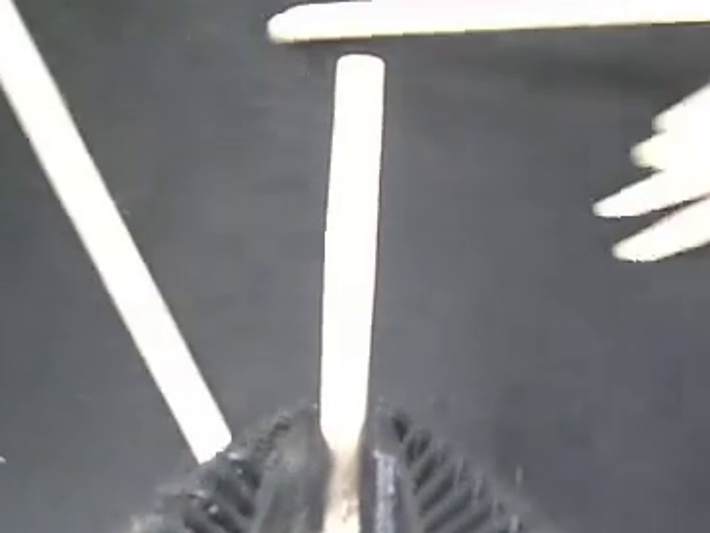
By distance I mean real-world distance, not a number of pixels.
Report the point-to-point distance between point (528, 139) and point (588, 230). Answer in a sentence. Answer: They're about 2.5 centimetres apart.
What's the depth of point (179, 34) in this frame? Tell me briefly. Answer: Somewhere near 18.5 centimetres.
Give me the direct distance from point (627, 376) to point (565, 162). Answer in a sentence. Answer: The distance is about 5.2 centimetres.
i need the depth for point (565, 162)
Tell me briefly. Answer: About 19.6 centimetres.
Please estimate how far point (355, 53) lies from point (179, 34). Tell me briefly. Answer: Somewhere around 3.6 centimetres.
